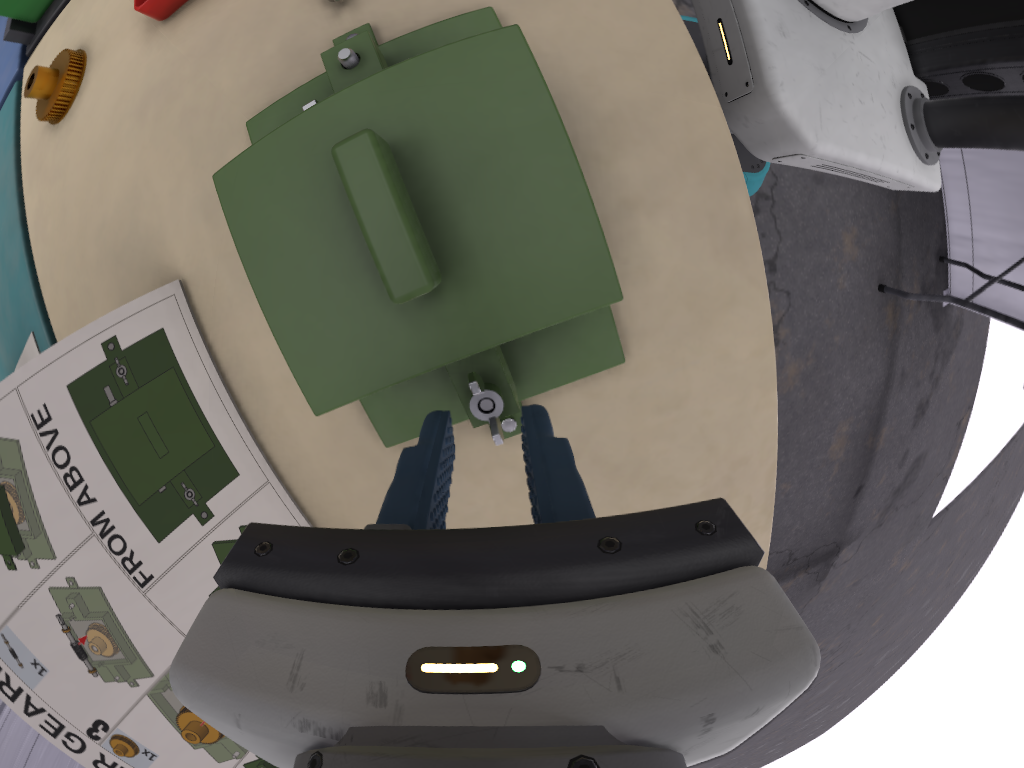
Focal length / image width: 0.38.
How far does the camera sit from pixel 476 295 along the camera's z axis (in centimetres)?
14.2

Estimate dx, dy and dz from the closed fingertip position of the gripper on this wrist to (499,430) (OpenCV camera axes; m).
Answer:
(0.005, 0.003, 0.018)

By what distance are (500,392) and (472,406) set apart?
0.01 m

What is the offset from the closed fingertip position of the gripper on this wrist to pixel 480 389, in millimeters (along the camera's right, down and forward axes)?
(-3, -16, 7)

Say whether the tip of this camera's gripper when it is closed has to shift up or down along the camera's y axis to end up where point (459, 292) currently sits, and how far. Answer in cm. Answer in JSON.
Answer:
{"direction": "up", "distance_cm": 5.3}

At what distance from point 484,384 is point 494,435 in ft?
0.08

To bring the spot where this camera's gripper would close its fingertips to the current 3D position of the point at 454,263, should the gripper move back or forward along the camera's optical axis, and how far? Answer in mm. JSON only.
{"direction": "back", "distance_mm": 25}

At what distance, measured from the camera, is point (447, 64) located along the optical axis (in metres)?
0.11

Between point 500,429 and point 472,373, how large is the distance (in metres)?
0.03

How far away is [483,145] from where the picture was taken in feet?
0.40

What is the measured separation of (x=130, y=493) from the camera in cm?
14.8

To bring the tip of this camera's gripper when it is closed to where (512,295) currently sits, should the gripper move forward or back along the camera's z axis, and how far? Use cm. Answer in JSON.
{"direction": "back", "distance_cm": 2.0}

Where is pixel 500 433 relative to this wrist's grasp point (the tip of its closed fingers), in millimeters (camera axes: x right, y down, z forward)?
(5, 4, 18)

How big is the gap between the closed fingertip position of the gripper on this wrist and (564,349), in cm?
7.9

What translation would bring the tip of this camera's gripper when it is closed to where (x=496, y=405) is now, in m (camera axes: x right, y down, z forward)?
(0.003, -0.009, 0.020)

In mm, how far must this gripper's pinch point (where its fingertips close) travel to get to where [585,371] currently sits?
86

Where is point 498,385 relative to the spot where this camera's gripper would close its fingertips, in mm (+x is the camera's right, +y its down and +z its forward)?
(4, -18, 27)

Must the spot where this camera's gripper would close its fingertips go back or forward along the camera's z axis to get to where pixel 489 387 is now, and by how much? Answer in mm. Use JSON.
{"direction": "forward", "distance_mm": 21}

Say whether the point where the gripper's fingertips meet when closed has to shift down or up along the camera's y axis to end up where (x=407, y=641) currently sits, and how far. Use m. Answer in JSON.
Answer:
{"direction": "down", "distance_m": 0.020}

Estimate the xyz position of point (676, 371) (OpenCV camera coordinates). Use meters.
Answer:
(0.107, -0.008, 0.236)
